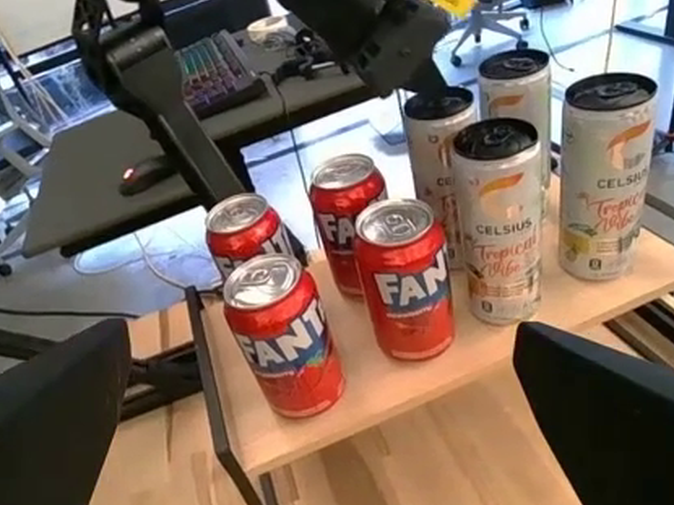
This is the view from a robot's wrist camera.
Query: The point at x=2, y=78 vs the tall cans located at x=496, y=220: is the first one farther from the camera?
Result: yes
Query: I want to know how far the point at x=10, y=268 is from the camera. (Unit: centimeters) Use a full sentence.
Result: The z-distance from the camera to the point at x=10, y=268 is 267.8 cm.
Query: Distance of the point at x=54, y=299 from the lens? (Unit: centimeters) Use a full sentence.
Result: The point at x=54, y=299 has a depth from the camera of 236.4 cm.
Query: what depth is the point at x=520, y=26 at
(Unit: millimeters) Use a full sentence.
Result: The point at x=520, y=26 sits 3500 mm from the camera.
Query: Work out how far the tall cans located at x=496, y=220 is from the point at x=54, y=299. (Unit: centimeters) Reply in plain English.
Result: Straight-line distance, the tall cans located at x=496, y=220 to the point at x=54, y=299: 247.4 cm.
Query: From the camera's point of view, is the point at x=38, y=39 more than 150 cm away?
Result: yes
